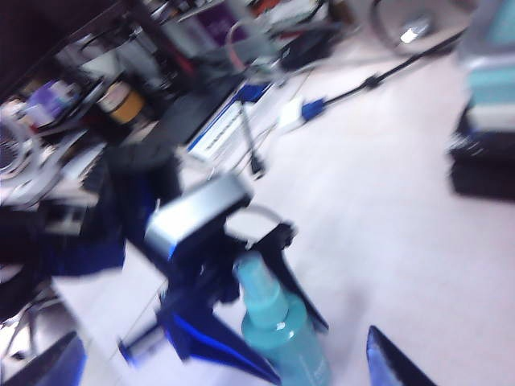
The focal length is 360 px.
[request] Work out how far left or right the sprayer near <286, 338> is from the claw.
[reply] Right: 2 cm
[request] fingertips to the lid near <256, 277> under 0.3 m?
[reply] Yes
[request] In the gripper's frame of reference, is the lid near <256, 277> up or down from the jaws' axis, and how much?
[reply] Down: 9 cm
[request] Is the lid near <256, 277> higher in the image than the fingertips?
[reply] Yes
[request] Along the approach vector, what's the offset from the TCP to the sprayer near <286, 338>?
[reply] 9 cm
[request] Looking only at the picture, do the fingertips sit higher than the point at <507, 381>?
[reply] Yes
